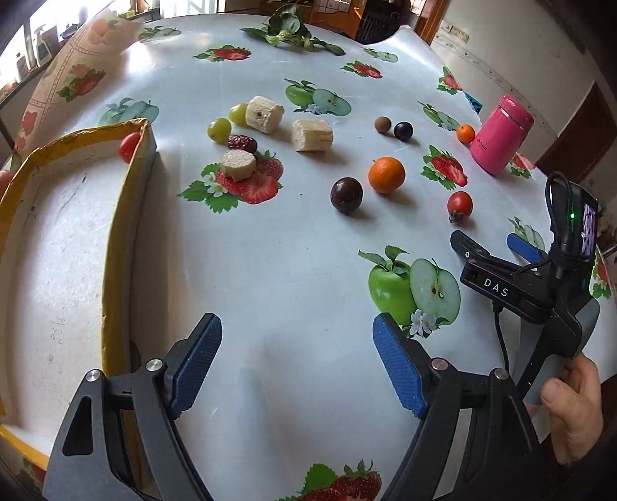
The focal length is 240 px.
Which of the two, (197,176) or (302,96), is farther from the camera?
(302,96)

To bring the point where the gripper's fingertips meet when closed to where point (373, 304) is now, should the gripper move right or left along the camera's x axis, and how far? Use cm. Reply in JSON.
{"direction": "right", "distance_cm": 5.3}

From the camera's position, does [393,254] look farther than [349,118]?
No

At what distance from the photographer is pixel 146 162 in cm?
16.8

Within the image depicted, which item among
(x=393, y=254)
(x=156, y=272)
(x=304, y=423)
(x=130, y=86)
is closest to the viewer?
(x=304, y=423)

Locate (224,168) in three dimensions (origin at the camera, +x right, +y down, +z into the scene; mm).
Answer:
(-59, -69, 180)

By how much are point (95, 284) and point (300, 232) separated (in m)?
0.17

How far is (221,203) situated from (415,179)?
20.0cm

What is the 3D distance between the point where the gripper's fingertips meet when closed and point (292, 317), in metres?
0.02

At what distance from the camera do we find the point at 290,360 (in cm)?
13.4

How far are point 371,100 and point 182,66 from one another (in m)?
0.29

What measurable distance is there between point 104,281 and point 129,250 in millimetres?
43

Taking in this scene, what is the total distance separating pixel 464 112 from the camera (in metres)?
0.36

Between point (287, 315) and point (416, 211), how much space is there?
155mm

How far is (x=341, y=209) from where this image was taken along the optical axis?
18.7 cm

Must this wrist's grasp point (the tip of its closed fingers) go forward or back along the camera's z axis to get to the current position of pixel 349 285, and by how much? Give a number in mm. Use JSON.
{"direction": "forward", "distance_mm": 32}

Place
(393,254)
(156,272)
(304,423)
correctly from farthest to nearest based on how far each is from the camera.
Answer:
(393,254), (156,272), (304,423)

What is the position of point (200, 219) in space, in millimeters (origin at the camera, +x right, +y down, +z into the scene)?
(-74, -26, 172)

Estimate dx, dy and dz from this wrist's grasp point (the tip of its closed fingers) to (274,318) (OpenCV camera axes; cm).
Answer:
(-1.4, 0.7, 1.5)

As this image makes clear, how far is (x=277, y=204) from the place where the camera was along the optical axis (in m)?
0.19

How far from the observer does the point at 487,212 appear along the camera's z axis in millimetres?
228

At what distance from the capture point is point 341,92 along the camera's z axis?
0.29m

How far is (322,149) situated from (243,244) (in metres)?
0.12

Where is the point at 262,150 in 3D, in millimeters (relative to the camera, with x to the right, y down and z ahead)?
(-34, -100, 216)

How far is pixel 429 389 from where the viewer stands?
6.2 centimetres

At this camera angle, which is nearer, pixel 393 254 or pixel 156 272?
pixel 156 272

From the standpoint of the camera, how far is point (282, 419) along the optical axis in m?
0.12
